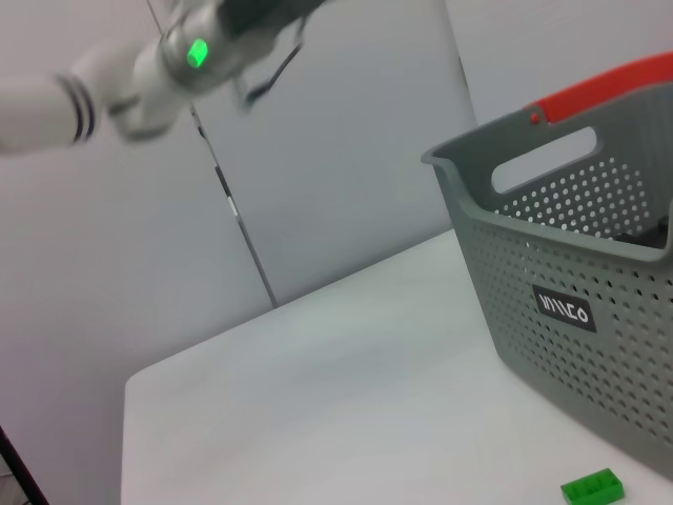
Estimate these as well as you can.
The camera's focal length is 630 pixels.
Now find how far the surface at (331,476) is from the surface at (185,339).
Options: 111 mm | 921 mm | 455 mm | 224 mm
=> 455 mm
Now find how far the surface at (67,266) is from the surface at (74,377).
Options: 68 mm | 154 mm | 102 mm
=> 154 mm
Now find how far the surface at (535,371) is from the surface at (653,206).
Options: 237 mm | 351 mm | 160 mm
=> 237 mm
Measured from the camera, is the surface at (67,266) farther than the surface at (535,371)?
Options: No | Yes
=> Yes
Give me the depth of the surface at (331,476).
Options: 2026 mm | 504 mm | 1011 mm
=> 504 mm
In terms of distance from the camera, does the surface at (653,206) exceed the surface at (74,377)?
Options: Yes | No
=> No
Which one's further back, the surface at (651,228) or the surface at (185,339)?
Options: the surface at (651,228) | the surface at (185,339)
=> the surface at (185,339)
